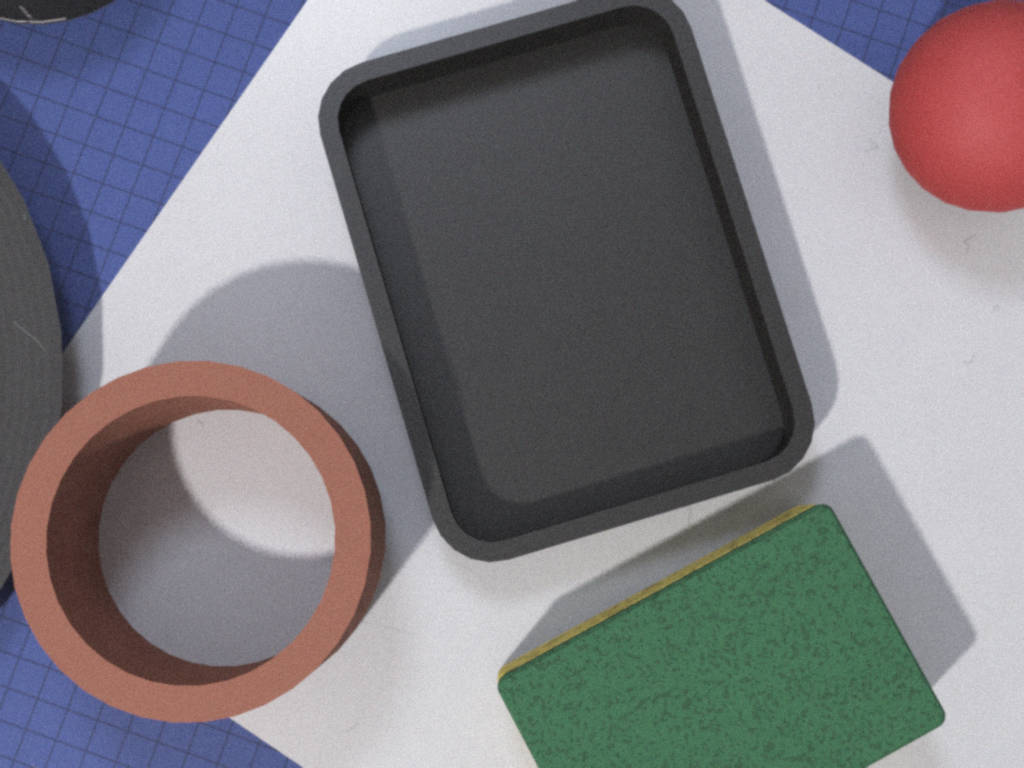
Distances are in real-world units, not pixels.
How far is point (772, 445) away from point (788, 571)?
0.045 m

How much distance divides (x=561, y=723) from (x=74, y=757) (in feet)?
0.477

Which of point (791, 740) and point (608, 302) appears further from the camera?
point (608, 302)

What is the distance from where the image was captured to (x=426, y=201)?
42.1cm

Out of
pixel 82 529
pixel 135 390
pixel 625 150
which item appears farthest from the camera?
pixel 625 150

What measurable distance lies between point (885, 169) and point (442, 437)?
15.8 centimetres

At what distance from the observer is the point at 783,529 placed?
38.5 centimetres

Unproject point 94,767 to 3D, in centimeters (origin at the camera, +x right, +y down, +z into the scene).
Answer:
(-12.2, 11.2, 40.7)

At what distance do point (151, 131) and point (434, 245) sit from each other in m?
0.094

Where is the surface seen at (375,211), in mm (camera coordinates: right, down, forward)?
(-41, -52, 420)

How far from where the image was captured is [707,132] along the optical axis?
407 millimetres

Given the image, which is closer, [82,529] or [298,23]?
[82,529]

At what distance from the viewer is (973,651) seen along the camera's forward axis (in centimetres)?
41.2

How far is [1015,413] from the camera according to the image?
41.9 centimetres

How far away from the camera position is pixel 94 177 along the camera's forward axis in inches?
16.68

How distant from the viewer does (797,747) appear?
379mm

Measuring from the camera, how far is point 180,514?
1.358 ft
